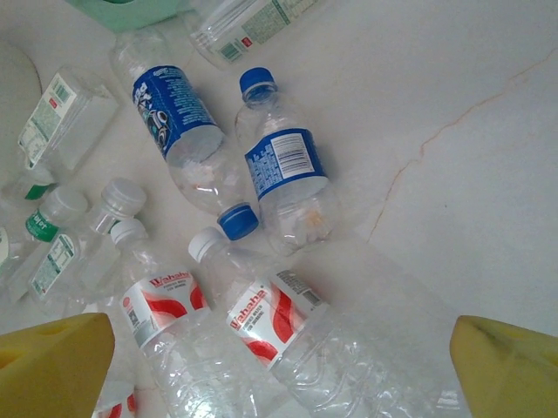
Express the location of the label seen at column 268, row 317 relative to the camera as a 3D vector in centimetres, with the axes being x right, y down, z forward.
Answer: [-0.7, 7.7, 24.2]
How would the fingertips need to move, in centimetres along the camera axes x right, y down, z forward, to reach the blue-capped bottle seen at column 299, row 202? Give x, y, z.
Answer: [1.5, -3.8, 15.7]
